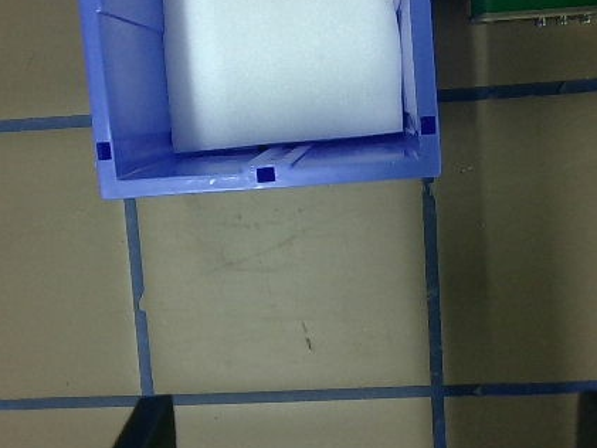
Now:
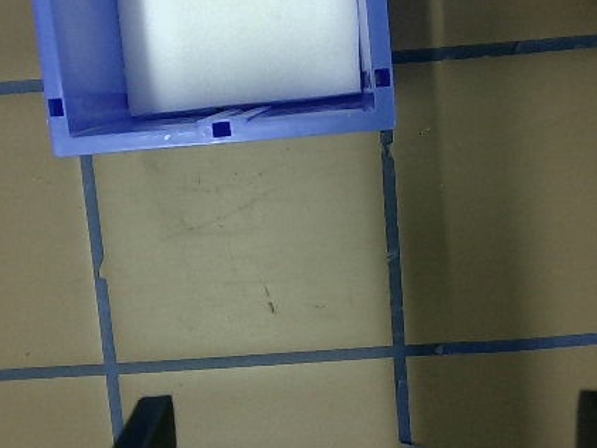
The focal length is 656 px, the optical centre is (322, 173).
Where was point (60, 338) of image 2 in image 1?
[99, 368]
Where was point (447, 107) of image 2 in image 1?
[489, 146]
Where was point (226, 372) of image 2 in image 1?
[262, 407]
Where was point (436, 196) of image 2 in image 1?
[477, 235]
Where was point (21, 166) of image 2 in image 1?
[66, 199]
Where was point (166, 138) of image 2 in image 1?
[211, 182]
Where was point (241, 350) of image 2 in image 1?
[278, 386]
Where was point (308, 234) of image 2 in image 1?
[347, 271]
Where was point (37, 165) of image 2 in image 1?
[81, 197]
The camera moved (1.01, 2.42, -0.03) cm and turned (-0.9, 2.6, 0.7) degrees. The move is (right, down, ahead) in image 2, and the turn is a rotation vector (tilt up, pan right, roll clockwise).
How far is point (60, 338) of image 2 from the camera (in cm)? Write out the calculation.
Same point in image 1: (99, 368)
Lens distortion: small
Corrected for the turn = (99, 368) rotated by (0.9, -2.6, -0.7) degrees = (69, 363)
Shift in y = 363 - 338 = 25 px
Pixels from centre = 363 - 173 = 190 px
Depth = (focal length * move down - pixels from centre * move ahead) / shift = (656 * 2.42 - 190 * (-0.03)) / 25 = (1587.52 - (-5.7)) / 25 = 1593.22 / 25 = 63.7 cm
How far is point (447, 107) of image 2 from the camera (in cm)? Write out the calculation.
Same point in image 1: (489, 146)
Lens distortion: small
Corrected for the turn = (489, 146) rotated by (0.9, -2.6, -0.7) degrees = (457, 134)
Shift in y = 134 - 107 = 27 px
Pixels from centre = 134 - 173 = -39 px
Depth = (focal length * move down - pixels from centre * move ahead) / shift = (656 * 2.42 - (-39) * (-0.03)) / 27 = (1587.52 - 1.17) / 27 = 1586.35 / 27 = 58.8 cm
